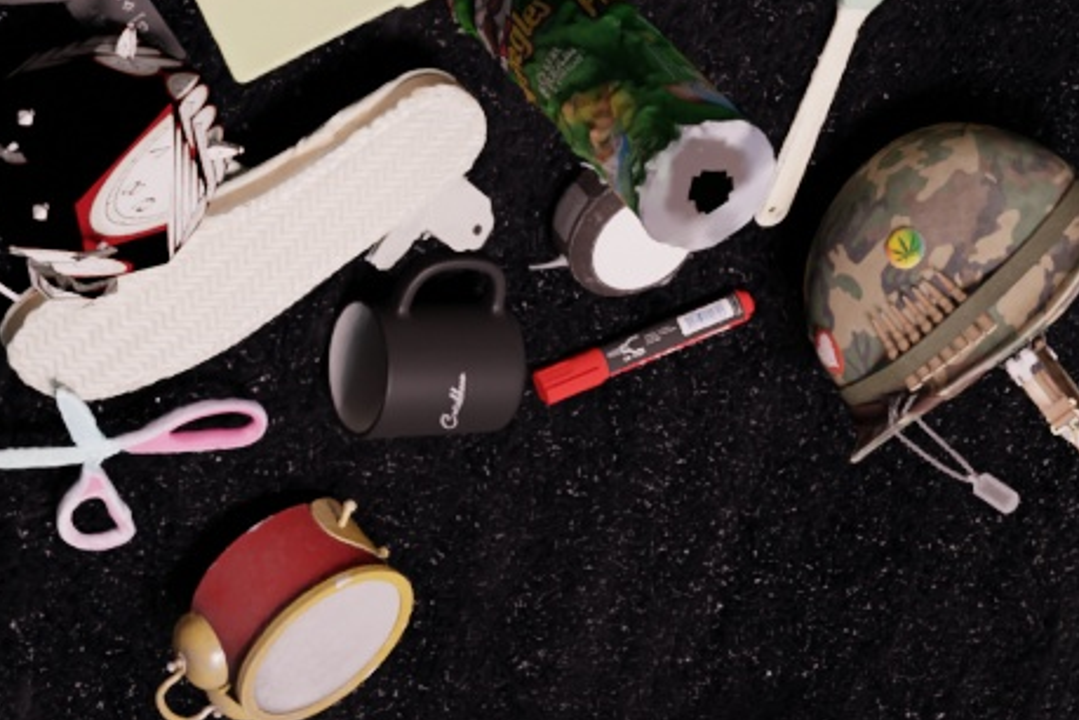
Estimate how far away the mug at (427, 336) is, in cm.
121.2
